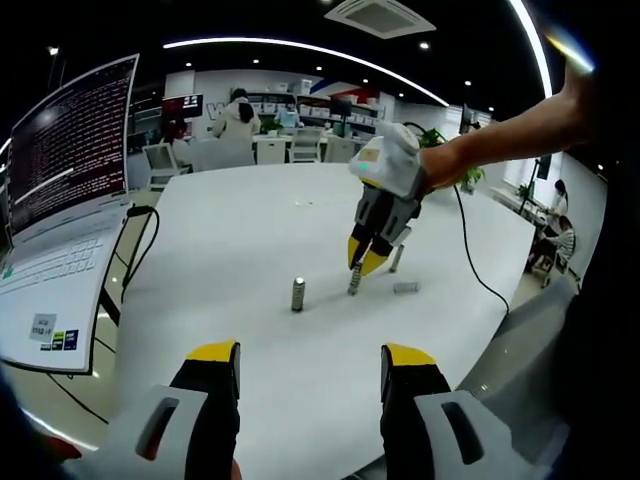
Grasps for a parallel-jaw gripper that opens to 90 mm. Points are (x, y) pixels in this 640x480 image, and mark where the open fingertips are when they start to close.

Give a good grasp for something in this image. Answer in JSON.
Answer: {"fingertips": [[291, 287], [304, 307]]}

